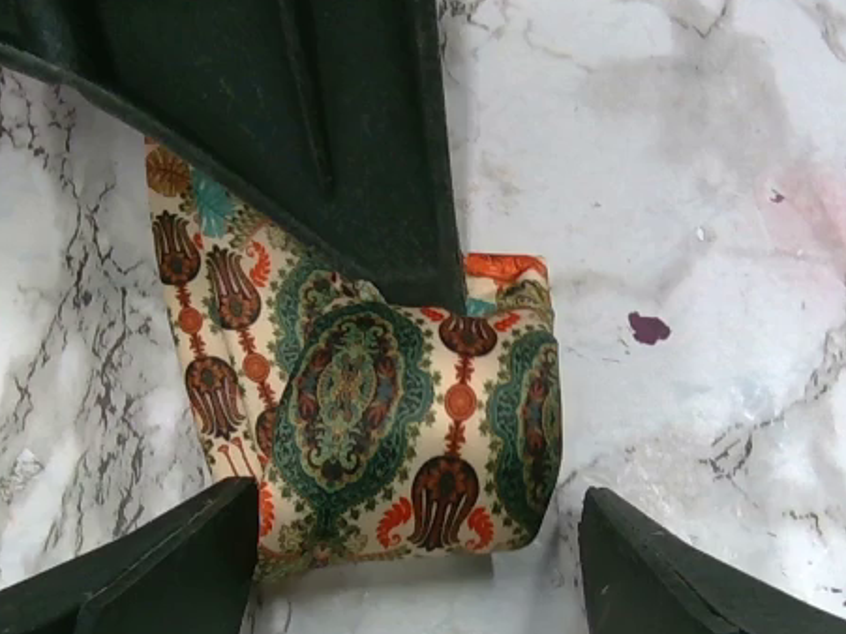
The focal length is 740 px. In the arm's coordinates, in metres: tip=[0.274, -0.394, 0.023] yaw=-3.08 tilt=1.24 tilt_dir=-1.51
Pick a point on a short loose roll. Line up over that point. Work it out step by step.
Short loose roll: at (400, 426)
Going straight down, the gripper lands at: (410, 508)
Gap right in the image: about 0.000 m
Gap up in the image: about 0.010 m
Image right, in the arm's axes = (cos(yaw), sin(yaw)) = (cos(-3.08), sin(-3.08)) = (-0.998, -0.062)
Image up, in the arm's axes = (-sin(yaw), cos(yaw)) = (0.062, -0.998)
Move = gap right * image right + gap up * image up = 0.000 * (-0.998, -0.062) + 0.010 * (0.062, -0.998) = (0.001, -0.010) m
Goal = tip + move = (0.274, -0.394) + (0.001, -0.010) = (0.275, -0.404) m
Distance to move = sqrt(0.001^2 + (-0.010)^2) = 0.010 m
Already lined up (within 0.02 m)? 0.010 < 0.02, so yes
